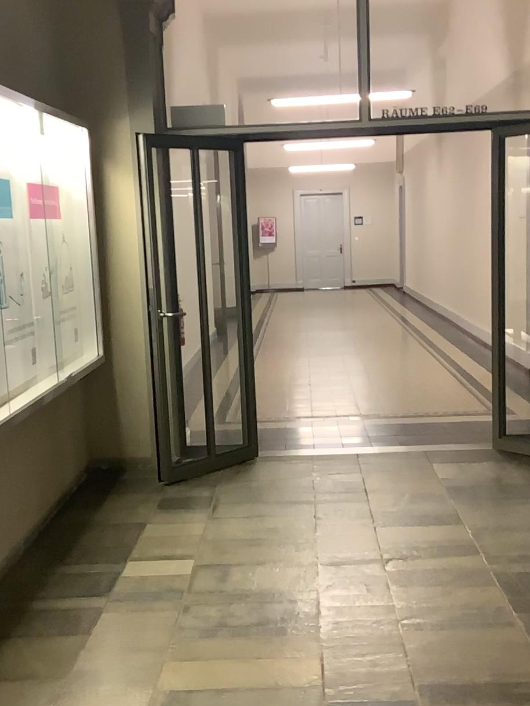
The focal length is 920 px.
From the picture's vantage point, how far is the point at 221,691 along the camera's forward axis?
310 cm

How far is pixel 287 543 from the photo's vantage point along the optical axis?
4.50m

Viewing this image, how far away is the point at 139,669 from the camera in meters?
3.28

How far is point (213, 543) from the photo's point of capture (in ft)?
14.9

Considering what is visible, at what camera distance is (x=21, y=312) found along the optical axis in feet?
14.8

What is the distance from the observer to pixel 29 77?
4.85 meters

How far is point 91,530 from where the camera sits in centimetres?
484

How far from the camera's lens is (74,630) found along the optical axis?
3.62 m

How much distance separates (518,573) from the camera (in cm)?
396
